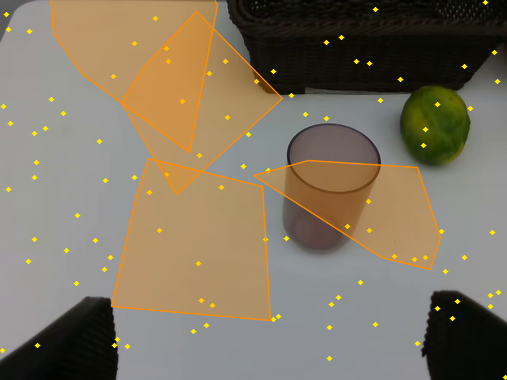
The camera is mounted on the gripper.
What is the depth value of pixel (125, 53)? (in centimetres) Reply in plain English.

Approximately 57 cm.

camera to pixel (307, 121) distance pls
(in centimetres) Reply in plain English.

51 cm from the camera.

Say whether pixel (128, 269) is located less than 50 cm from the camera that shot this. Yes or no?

yes

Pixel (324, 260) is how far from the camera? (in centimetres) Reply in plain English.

Maybe 40 cm.

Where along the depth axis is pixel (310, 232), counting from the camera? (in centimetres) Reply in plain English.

Somewhere near 38 cm.

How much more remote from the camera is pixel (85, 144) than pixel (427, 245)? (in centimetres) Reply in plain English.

Roughly 6 cm.

